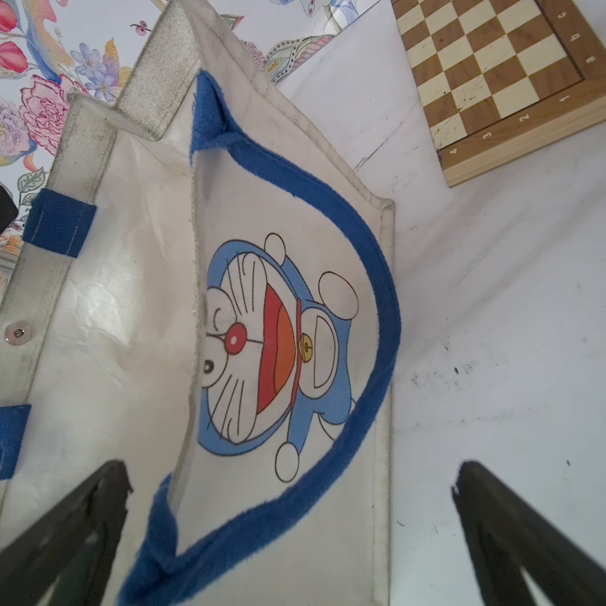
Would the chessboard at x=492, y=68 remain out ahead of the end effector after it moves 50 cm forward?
No
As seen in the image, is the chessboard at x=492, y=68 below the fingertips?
No.
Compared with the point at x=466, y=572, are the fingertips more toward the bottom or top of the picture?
The fingertips are nearer the top of the picture than the point at x=466, y=572.
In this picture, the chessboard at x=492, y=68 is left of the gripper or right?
I'd say right.
